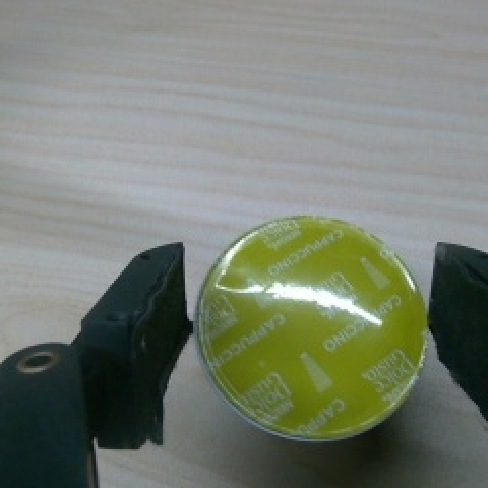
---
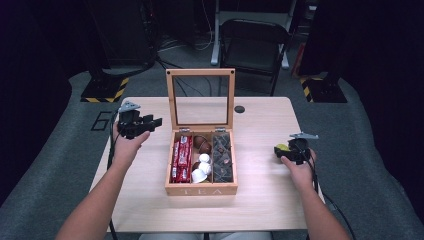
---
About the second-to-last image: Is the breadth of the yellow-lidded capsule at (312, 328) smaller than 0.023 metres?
no
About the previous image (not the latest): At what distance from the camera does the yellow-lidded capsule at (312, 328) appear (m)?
0.084 metres
